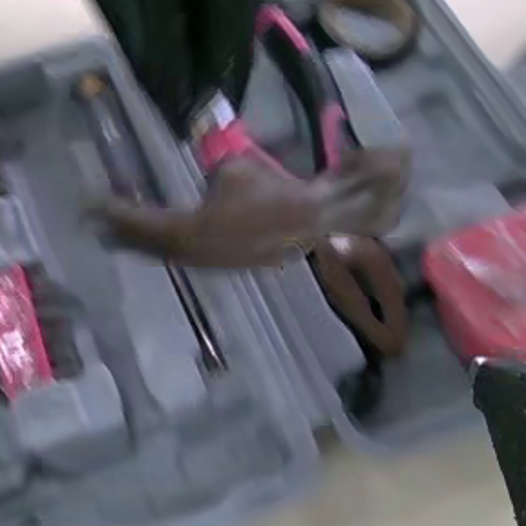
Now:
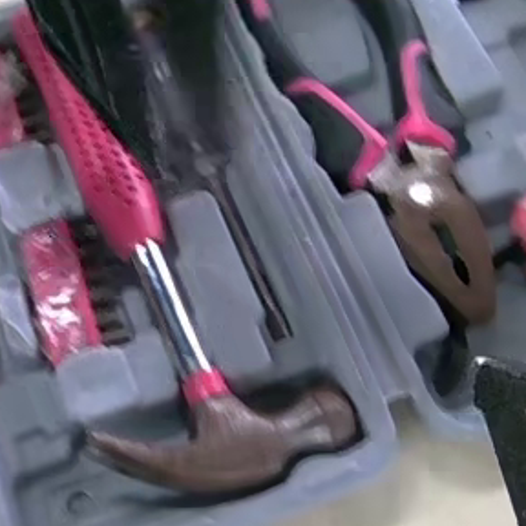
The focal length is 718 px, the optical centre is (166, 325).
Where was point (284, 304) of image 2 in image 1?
[219, 342]
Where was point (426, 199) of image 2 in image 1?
[344, 247]
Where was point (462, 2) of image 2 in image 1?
[376, 71]
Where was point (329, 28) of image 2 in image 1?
[259, 94]
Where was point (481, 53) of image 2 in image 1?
[392, 117]
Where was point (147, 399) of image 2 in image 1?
[95, 427]
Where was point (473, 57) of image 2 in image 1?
[386, 120]
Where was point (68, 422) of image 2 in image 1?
[22, 452]
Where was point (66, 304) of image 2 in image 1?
[21, 342]
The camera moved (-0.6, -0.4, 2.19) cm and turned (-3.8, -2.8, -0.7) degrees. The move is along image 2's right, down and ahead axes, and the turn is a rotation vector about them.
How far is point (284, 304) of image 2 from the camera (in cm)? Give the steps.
In image 1: (219, 342)
Lens distortion: small
Without the rotation = (219, 342) rotated by (3.8, 2.8, 0.7) degrees = (255, 295)
Shift in x = 255 - 284 = -29 px
Pixels from centre = 255 - 166 = 89 px
Depth = (focal length * move right - pixels from centre * move ahead) / shift = (718 * (-0.6) - 89 * 2.19) / (-29) = (-430.8 - 194.91) / (-29) = -625.71 / (-29) = 21.6 cm
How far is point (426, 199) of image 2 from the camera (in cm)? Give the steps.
In image 1: (344, 247)
Lens distortion: small
Without the rotation = (344, 247) rotated by (3.8, 2.8, 0.7) degrees = (385, 199)
Shift in x = 385 - 426 = -41 px
Pixels from centre = 385 - 166 = 219 px
Depth = (focal length * move right - pixels from centre * move ahead) / shift = (718 * (-0.6) - 219 * 2.19) / (-41) = (-430.8 - 479.61) / (-41) = -910.41 / (-41) = 22.2 cm
